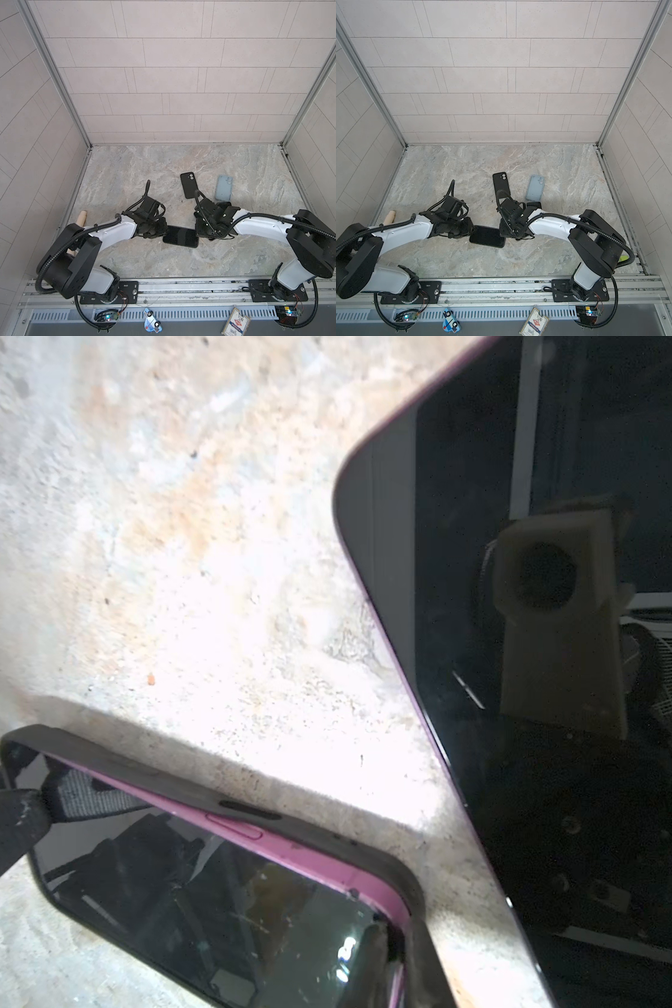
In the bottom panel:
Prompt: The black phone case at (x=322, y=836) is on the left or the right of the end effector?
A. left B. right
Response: A

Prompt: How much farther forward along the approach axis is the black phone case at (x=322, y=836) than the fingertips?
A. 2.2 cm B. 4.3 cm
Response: A

